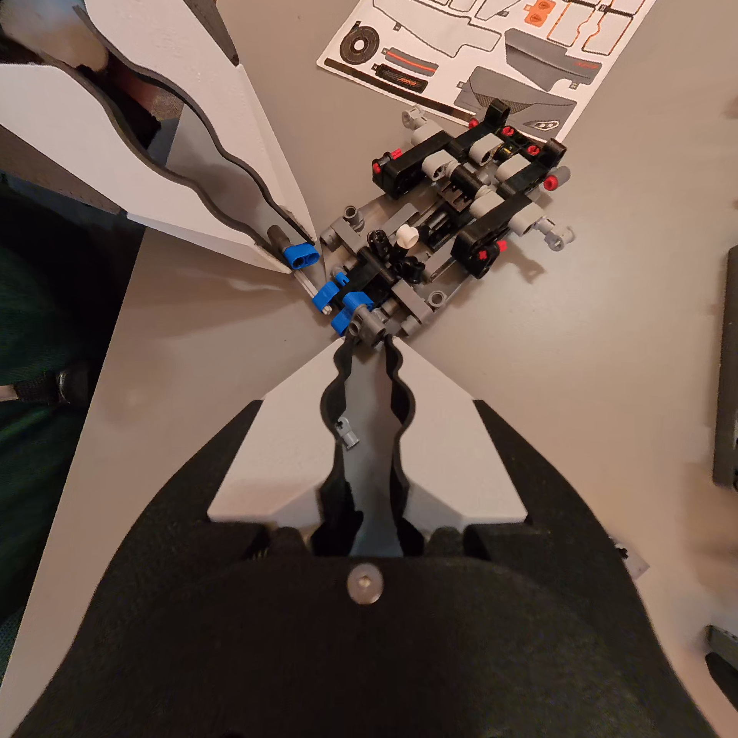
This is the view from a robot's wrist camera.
[INFO] depth at the spot at [185, 395]: 18.0 cm
[INFO] the spot at [420, 419] depth value: 8.7 cm
[INFO] viewer distance to the spot at [76, 270]: 21.7 cm
[INFO] depth at the spot at [79, 116]: 9.8 cm
